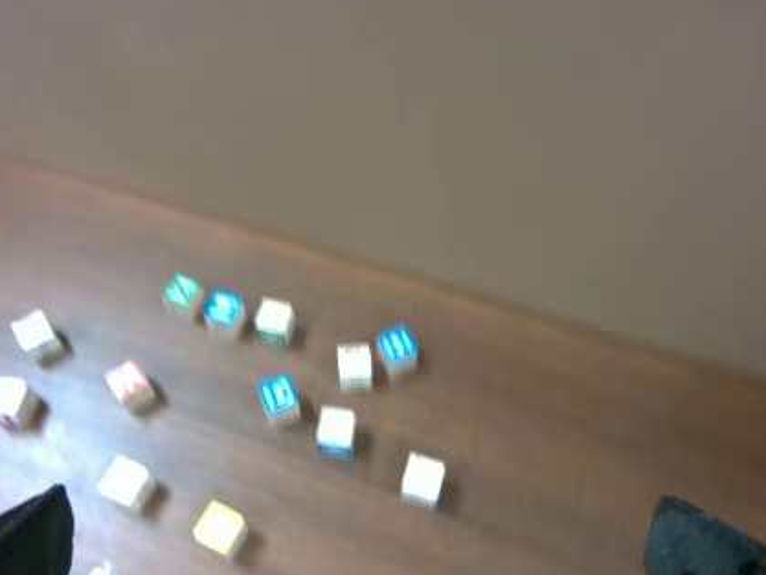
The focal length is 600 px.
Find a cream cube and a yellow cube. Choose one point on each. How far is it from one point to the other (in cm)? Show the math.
Cream cube: at (355, 360), depth ≈ 56.5 cm
Yellow cube: at (221, 529), depth ≈ 47.3 cm
Difference across the image ≈ 16.5 cm
Depth difference = 56.5 − 47.3 = 9.2 cm
Distance = √(difference across the image² + depth difference²) = √(16.5² + 9.2²) = 18.9 cm
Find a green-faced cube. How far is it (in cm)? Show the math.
Pixel: (274, 316)
Edge pixels: (269, 344), (280, 299)
Apparent size = √((280 − 269)² + (344 − 299)²) = 46 px
Real size ≈ 4.6 cm
Distance = focal length × real size ÷ apparent size = 600 × 4.6 ÷ 46 = 60.0 cm
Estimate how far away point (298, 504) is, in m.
0.52
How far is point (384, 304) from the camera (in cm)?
63.7
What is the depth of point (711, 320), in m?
0.55
